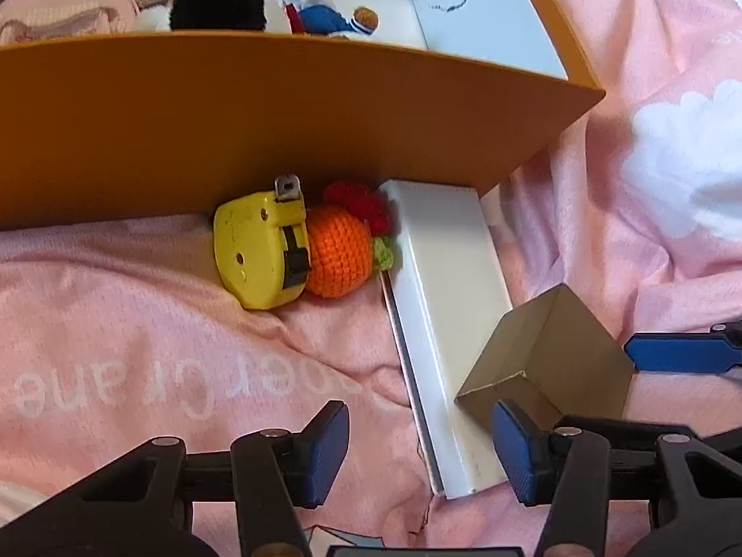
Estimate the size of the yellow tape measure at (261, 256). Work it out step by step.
True size ~ 5.0 cm
Edge pixels: (255, 192), (267, 310)
Size in the image = sqrt((267 - 255)**2 + (310 - 192)**2) = 119 px
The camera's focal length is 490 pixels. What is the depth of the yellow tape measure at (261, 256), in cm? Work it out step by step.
Distance = focal length * true size / size in the image = 490 * 5.0 / 119 = 20.6 cm
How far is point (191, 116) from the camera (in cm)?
15.3
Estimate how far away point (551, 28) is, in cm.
22.7
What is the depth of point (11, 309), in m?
0.15
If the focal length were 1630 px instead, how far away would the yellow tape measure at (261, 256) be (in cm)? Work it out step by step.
Distance = focal length * true size / size in the image = 1630 * 5.0 / 119 = 68.5 cm
